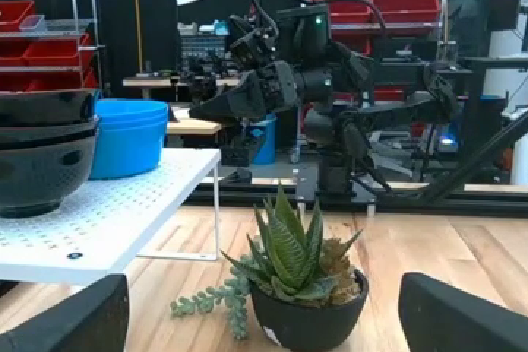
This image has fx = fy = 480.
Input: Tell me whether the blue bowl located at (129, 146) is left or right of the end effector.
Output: Going by the photo, left.
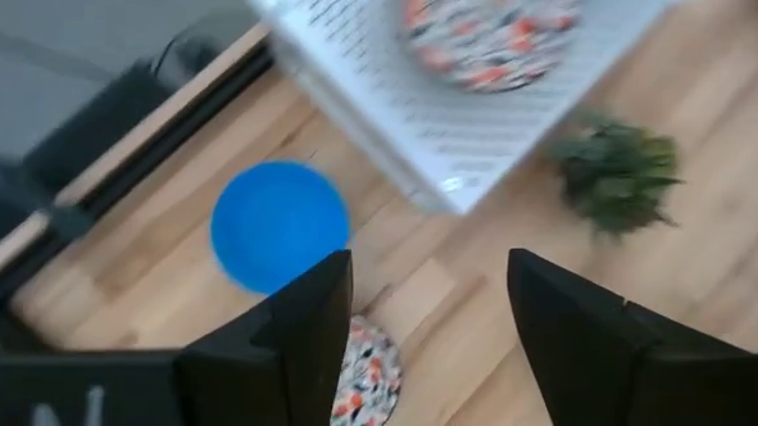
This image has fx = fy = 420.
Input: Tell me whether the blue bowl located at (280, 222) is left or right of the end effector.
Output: Going by the photo, left.
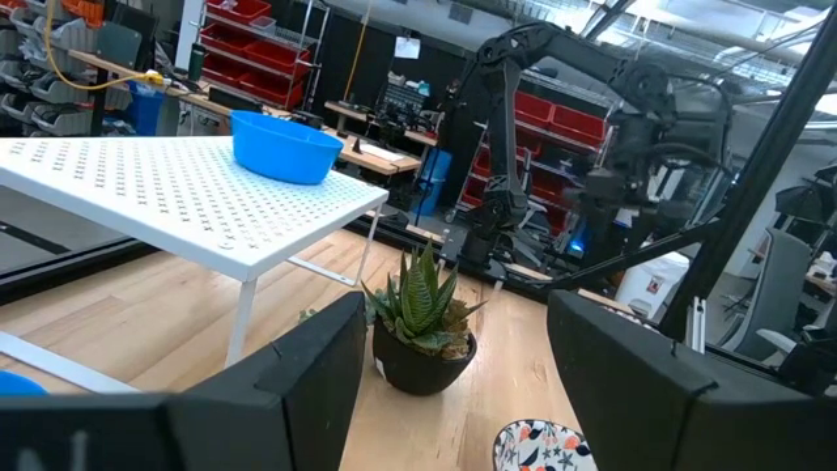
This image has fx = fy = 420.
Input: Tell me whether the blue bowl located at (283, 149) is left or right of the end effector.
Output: Going by the photo, left.
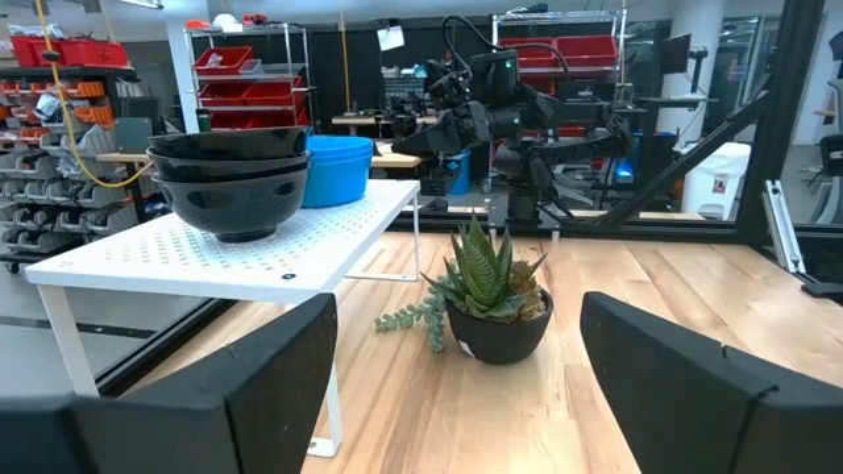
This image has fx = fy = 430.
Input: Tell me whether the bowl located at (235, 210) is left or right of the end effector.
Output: Going by the photo, left.
